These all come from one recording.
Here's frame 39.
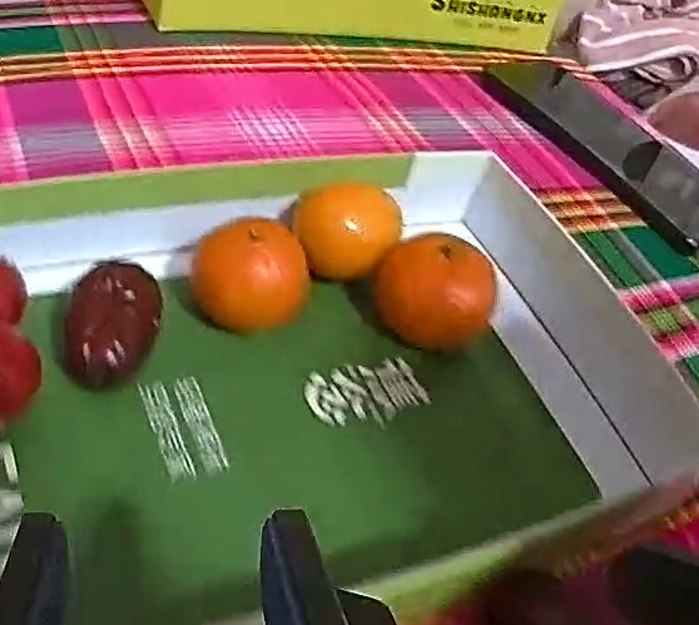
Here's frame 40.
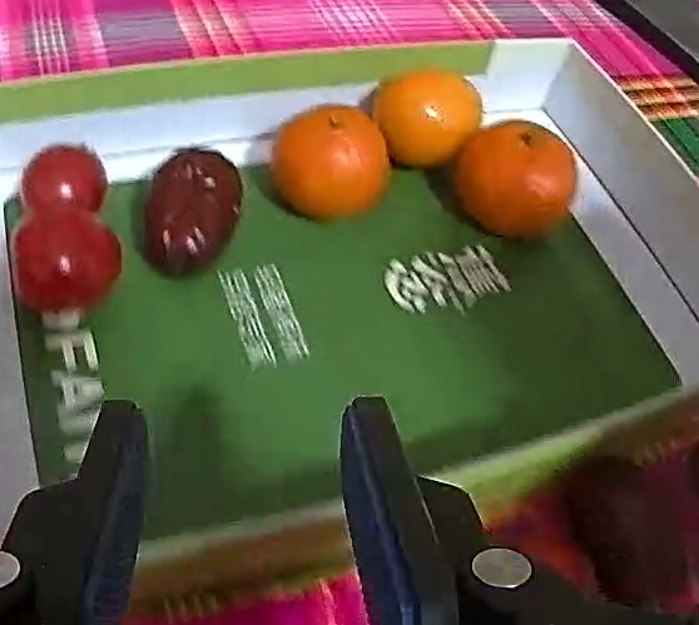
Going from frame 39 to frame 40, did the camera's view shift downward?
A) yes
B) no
A) yes
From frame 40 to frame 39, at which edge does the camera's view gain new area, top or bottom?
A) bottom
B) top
B) top
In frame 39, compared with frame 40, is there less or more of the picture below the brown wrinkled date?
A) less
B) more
A) less
